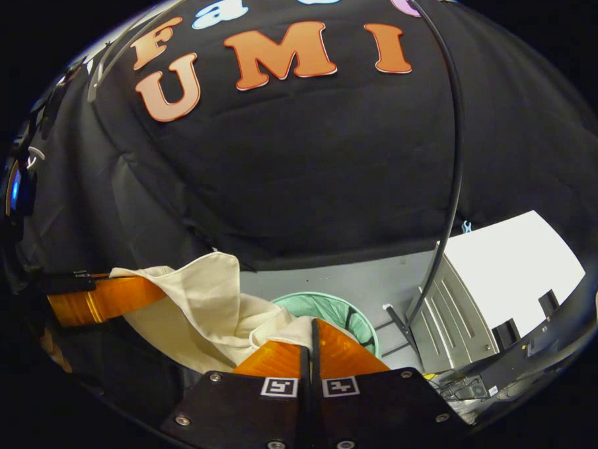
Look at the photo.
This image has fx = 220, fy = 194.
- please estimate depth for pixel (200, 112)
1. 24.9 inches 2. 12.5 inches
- 1.
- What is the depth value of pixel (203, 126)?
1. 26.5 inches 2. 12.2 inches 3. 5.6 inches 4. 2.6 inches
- 1.
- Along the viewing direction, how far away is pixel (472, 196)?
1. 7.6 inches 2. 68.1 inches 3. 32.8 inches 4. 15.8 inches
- 3.
